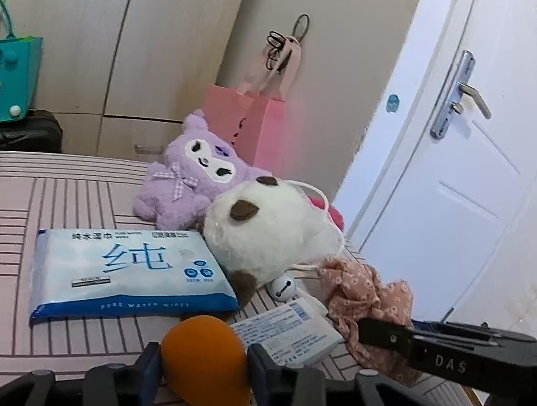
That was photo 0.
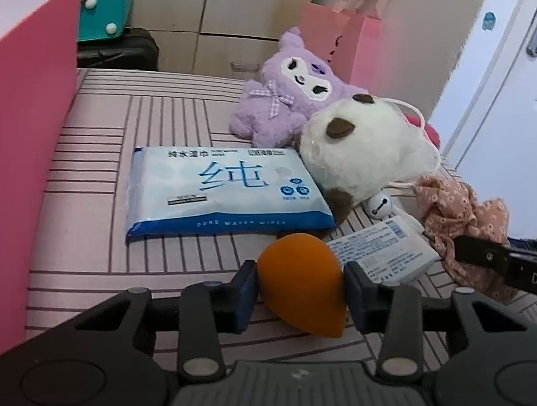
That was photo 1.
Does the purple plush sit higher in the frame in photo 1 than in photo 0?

Yes

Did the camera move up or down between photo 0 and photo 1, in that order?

Down

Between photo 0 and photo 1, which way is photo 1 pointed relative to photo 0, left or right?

Left

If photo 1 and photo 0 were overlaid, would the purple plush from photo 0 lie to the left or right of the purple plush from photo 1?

Left

